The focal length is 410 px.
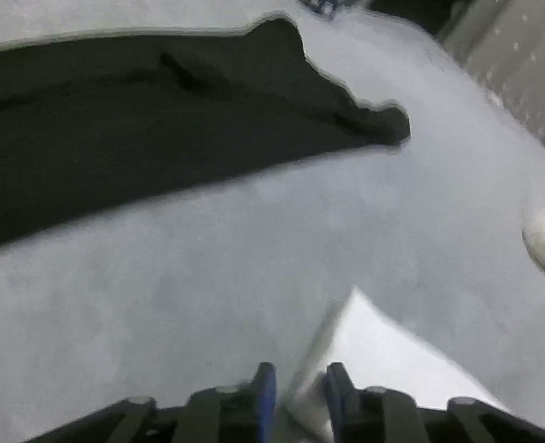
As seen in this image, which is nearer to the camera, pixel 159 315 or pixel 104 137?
pixel 159 315

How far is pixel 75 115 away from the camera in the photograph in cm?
24.9

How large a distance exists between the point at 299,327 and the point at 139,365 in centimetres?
8.6

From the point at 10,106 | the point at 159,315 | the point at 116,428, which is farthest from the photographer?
the point at 10,106

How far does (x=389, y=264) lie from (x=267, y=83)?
0.697ft

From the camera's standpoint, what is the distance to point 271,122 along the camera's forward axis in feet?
1.102

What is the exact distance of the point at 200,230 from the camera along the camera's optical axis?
0.750ft

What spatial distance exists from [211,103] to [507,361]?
1.012ft

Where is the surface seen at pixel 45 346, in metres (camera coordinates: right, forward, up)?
(-0.095, 0.144, -0.048)

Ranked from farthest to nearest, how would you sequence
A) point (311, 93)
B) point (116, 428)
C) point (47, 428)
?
point (311, 93), point (47, 428), point (116, 428)

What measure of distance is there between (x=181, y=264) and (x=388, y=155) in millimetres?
284

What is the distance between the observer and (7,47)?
0.911ft

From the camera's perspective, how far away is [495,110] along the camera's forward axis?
104.7 centimetres

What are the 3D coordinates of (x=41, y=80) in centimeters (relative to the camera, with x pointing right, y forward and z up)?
(-17.5, 26.0, 11.2)

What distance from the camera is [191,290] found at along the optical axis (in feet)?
0.642

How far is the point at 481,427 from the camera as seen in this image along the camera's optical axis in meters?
0.072

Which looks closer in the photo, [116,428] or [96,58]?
[116,428]

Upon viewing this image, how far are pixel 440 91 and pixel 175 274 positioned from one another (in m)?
0.804

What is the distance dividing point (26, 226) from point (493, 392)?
299 mm

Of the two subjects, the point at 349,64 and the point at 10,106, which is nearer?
the point at 10,106

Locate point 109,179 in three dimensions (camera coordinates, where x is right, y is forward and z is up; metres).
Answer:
(-0.094, 0.221, 0.026)

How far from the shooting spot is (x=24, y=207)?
18.4 cm

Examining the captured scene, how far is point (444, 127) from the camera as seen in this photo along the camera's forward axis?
0.604 metres
